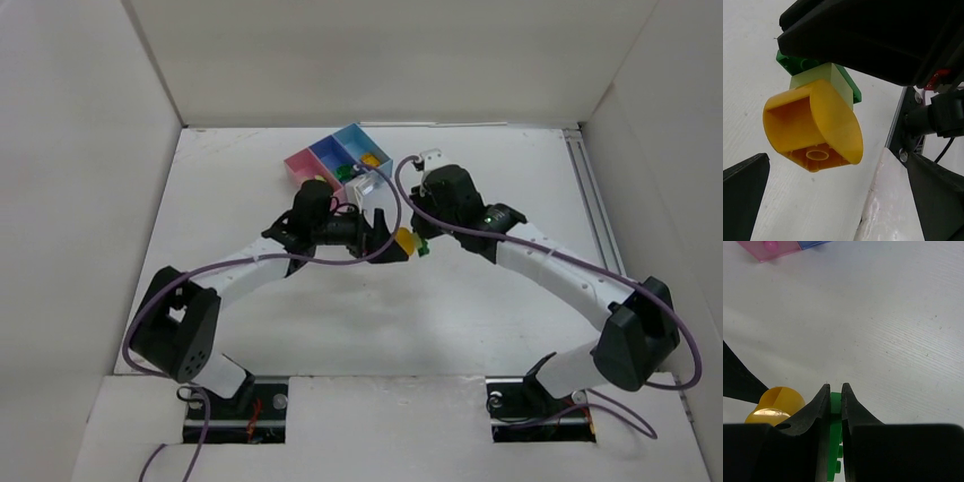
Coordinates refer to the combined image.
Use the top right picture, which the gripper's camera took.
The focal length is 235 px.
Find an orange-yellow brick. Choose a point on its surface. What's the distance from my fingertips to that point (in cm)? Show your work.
Where the fingertips would meet: pixel (836, 158), depth ≈ 14.9 cm
Orange-yellow brick: pixel (814, 130), depth ≈ 11.4 cm
Ahead = object depth - fingertip depth = 11.4 - 14.9 = -3.5 cm
Right of the fingertips ≈ -0.9 cm
Down from the fingertips ≈ -1.8 cm
Distance = √(ahead² + right² + down²) = √((-3.5)² + (-0.9)² + (-1.8)²) = 4.0 cm
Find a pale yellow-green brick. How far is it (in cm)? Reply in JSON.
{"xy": [842, 86], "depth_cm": 14.4}
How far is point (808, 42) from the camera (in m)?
0.121
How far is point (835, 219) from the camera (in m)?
0.342
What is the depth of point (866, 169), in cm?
40.8
